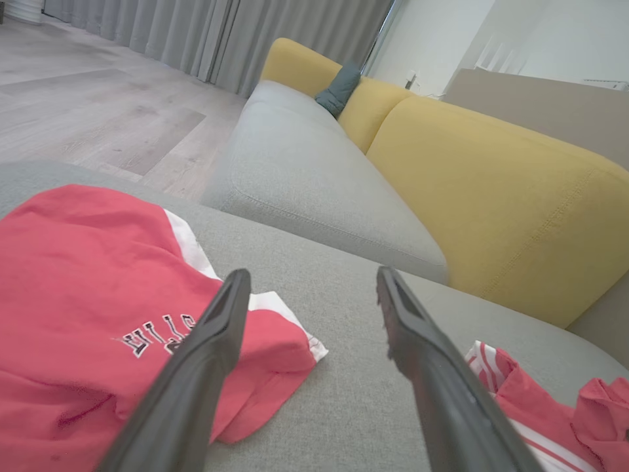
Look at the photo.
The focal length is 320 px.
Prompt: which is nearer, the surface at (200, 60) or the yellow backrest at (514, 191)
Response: The yellow backrest at (514, 191)

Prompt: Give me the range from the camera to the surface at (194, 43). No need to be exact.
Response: 317 cm

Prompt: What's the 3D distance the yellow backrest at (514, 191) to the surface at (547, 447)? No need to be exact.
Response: 61 cm

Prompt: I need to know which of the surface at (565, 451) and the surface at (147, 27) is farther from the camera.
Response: The surface at (147, 27)

